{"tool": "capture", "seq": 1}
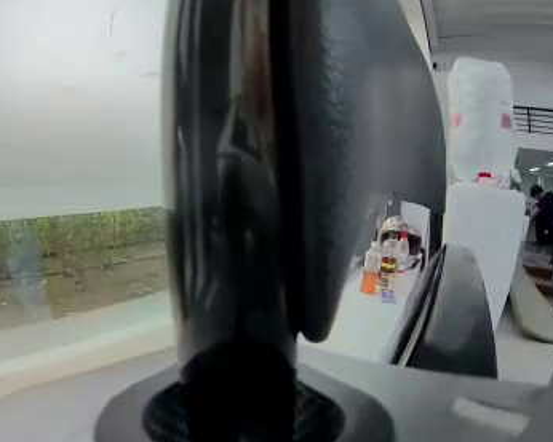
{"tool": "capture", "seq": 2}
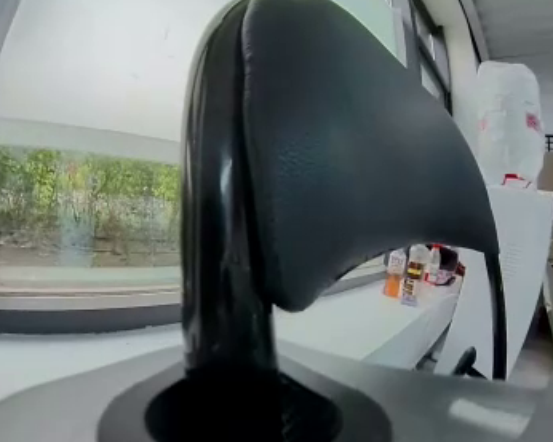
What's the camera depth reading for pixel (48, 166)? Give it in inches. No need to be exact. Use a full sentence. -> From the lens, pixel (48, 166) is about 13 inches away.
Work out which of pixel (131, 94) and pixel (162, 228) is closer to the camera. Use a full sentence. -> Looking at pixel (131, 94) and pixel (162, 228), the camera sits closer to pixel (131, 94).
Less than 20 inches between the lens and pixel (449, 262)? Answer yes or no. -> No.
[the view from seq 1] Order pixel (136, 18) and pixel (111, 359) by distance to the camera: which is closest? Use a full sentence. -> When pixel (136, 18) and pixel (111, 359) are compared by distance to the camera, the closer is pixel (136, 18).
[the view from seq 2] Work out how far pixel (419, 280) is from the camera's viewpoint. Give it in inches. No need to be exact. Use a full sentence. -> From the lens, pixel (419, 280) is about 37 inches away.
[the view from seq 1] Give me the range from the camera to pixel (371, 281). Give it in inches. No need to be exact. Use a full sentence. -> In camera coordinates, pixel (371, 281) has a depth of 37 inches.
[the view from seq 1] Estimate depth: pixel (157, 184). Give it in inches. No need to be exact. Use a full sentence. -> Seen from the camera, pixel (157, 184) lies at a depth of 14 inches.
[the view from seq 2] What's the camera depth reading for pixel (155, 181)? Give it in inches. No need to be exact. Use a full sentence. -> The distance between the camera and pixel (155, 181) comes out to 18 inches.
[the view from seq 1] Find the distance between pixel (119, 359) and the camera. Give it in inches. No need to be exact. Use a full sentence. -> The distance between the camera and pixel (119, 359) comes out to 14 inches.
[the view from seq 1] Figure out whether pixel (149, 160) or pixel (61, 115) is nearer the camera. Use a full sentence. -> Between pixel (149, 160) and pixel (61, 115), the nearer to the camera turns out to be pixel (61, 115).
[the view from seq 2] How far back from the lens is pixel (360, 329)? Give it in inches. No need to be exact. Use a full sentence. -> The scene depth at pixel (360, 329) is 24 inches.
